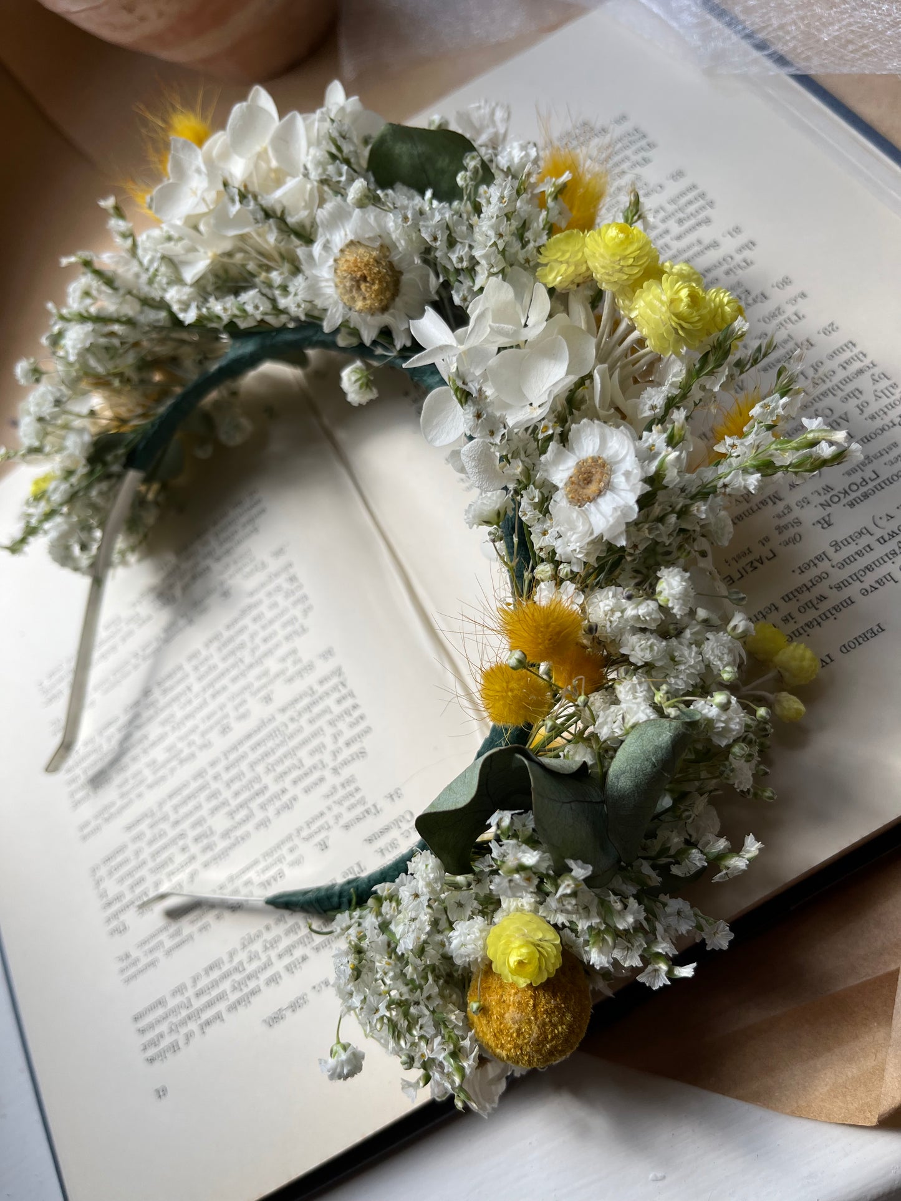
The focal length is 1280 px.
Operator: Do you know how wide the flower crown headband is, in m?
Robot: 0.195
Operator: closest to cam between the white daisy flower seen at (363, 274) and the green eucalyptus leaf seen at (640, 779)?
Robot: green eucalyptus leaf
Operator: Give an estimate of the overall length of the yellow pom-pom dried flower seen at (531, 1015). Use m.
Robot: 0.022
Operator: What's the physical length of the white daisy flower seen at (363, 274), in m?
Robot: 0.035
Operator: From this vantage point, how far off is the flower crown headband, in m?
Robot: 0.243
